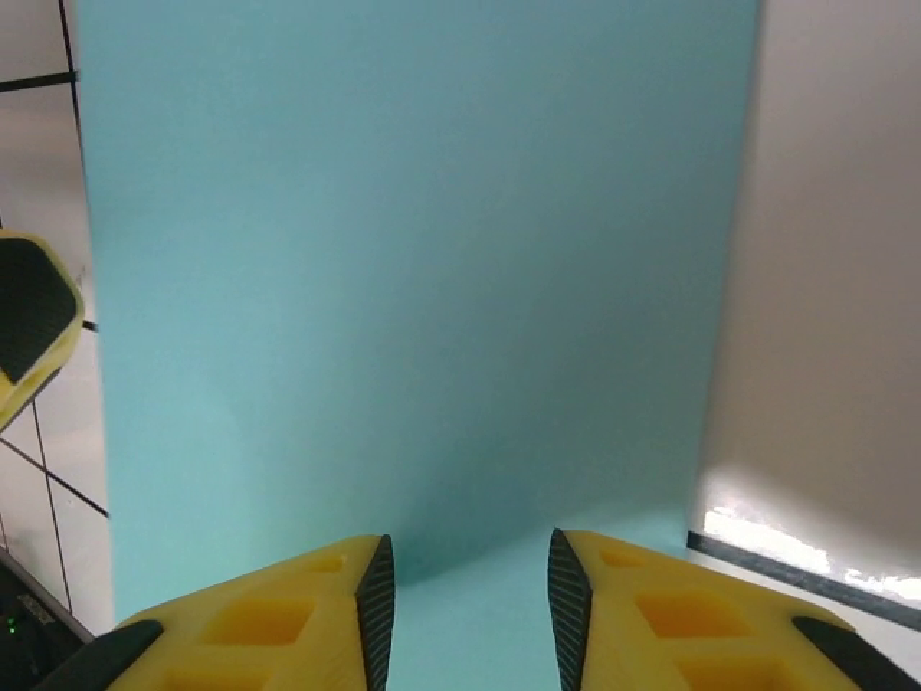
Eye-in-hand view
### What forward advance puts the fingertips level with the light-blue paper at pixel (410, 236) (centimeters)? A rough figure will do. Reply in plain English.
Approx. 7 cm.

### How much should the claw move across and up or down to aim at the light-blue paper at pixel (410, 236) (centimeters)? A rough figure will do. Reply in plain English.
Adjust 1 cm left and 4 cm up.

